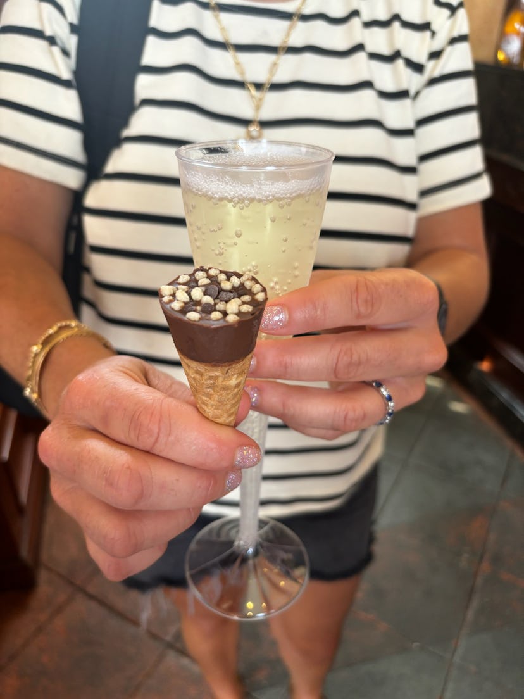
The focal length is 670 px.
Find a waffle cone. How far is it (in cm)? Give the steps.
Pixel: (217, 387)
Endpoints: (180, 352), (234, 423)
Span in pixels = √((234 − 180)² + (423 − 352)²) = 89 px
True span ≈ 3.2 cm
Distance from the camera = focal length × true span ÷ span in pixels = 670 × 3.2 ÷ 89 = 24.1 cm
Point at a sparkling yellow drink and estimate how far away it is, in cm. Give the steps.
Pixel: (256, 226)
Endpoints: (185, 208), (316, 242)
Span in pixels = √((316 − 185)² + (242 − 208)²) = 135 px
True span ≈ 5.3 cm
Distance from the camera = focal length × true span ÷ span in pixels = 670 × 5.3 ÷ 135 = 26.3 cm
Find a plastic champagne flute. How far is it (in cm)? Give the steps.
Pixel: (281, 252)
Endpoints: (246, 616), (256, 140)
Span in pixels = √((256 − 246)² + (616 − 140)²) = 476 px
True span ≈ 19.4 cm
Distance from the camera = focal length × true span ÷ span in pixels = 670 × 19.4 ÷ 476 = 27.3 cm
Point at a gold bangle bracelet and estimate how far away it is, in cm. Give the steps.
Pixel: (47, 348)
Endpoints: (24, 394), (80, 321)
Span in pixels = √((80 − 24)² + (394 − 321)²) = 92 px
True span ≈ 4.0 cm
Distance from the camera = focal length × true span ÷ span in pixels = 670 × 4.0 ÷ 92 = 29.1 cm
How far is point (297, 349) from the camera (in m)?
0.271
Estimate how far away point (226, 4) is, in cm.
32.0
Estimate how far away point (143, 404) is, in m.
0.239
